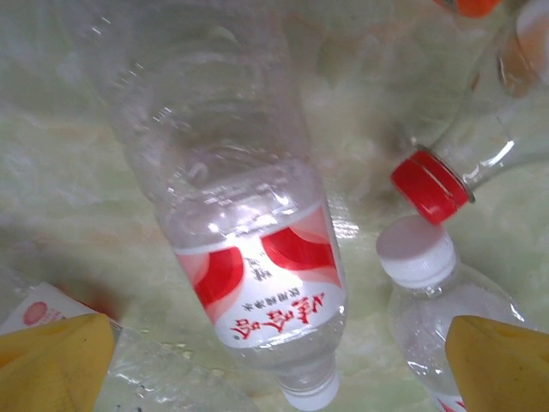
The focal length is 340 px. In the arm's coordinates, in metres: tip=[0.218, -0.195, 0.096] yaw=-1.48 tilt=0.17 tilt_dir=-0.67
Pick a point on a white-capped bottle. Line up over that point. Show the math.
White-capped bottle: pixel (416, 253)
Spot straight below the gripper: (271, 267)
Offset right in the image ≈ 0.062 m
Offset up in the image ≈ -0.009 m (as if seen from straight overhead; perspective puts the point's pixel above the landing spot)
Image right, in the arm's axes = (cos(yaw), sin(yaw)) = (cos(-1.48), sin(-1.48)) = (0.091, -0.996)
Image up, in the arm's axes = (-sin(yaw), cos(yaw)) = (0.996, 0.091)
Move = offset right × image right + offset up × image up = 0.062 × (0.091, -0.996) + (-0.009) × (0.996, 0.091) = (-0.003, -0.063) m
Goal = tip + move = (0.218, -0.195) + (-0.003, -0.063) = (0.215, -0.258) m
Length of the move = √((-0.003)² + (-0.063)²) = 0.063 m
Lined up before the move (within 0.02 m)? 0.063 ≥ 0.02, so no
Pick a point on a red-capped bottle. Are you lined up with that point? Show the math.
Red-capped bottle: pixel (433, 184)
Spot straight below the gripper: (271, 267)
Offset right in the image ≈ 0.065 m
Offset up in the image ≈ 0.021 m
Image right, in the arm's axes = (cos(yaw), sin(yaw)) = (cos(-1.48), sin(-1.48)) = (0.091, -0.996)
Image up, in the arm's axes = (-sin(yaw), cos(yaw)) = (0.996, 0.091)
Move = offset right × image right + offset up × image up = 0.065 × (0.091, -0.996) + 0.021 × (0.996, 0.091) = (0.027, -0.063) m
Goal = tip + move = (0.218, -0.195) + (0.027, -0.063) = (0.245, -0.258) m
Length of the move = √(0.027² + (-0.063)²) = 0.069 m
Lined up (within 0.02 m)? 0.069 ≥ 0.02, so no
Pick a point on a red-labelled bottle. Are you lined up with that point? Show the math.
Red-labelled bottle: pixel (257, 275)
Spot straight below the gripper: (271, 267)
Offset right in the image ≈ -0.005 m
Offset up in the image ≈ -0.004 m
Image right, in the arm's axes = (cos(yaw), sin(yaw)) = (cos(-1.48), sin(-1.48)) = (0.091, -0.996)
Image up, in the arm's axes = (-sin(yaw), cos(yaw)) = (0.996, 0.091)
Move = offset right × image right + offset up × image up = -0.005 × (0.091, -0.996) + (-0.004) × (0.996, 0.091) = (-0.004, 0.005) m
Goal = tip + move = (0.218, -0.195) + (-0.004, 0.005) = (0.214, -0.190) m
Length of the move = √((-0.004)² + 0.005²) = 0.006 m
Lined up (within 0.02 m)? 0.006 < 0.02, so yes
